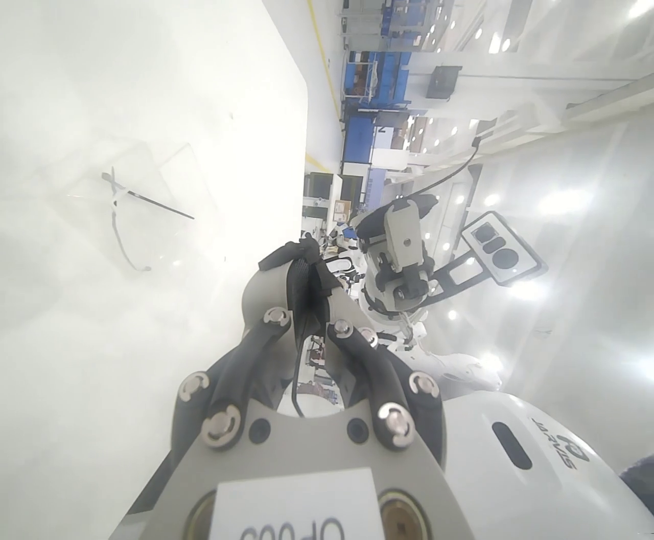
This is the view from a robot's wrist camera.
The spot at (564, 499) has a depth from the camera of 28.2 cm.
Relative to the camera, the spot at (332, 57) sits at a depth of 357.4 cm.
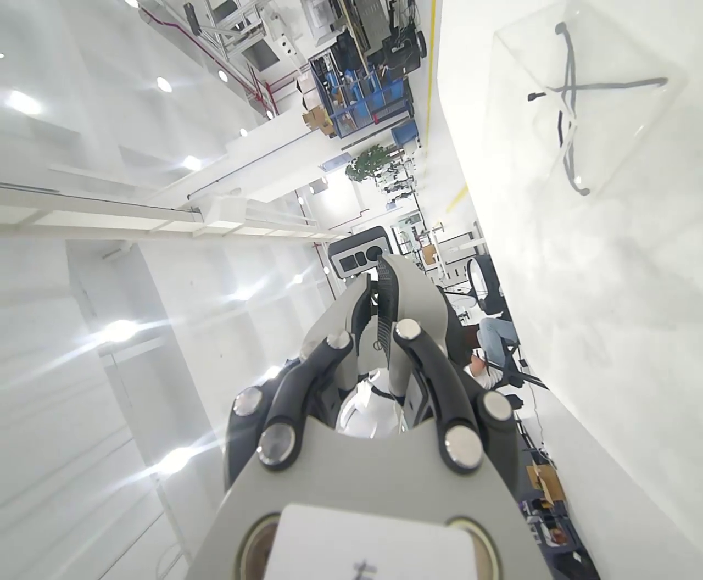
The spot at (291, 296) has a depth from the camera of 590.6 cm.
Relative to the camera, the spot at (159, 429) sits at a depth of 350.3 cm.
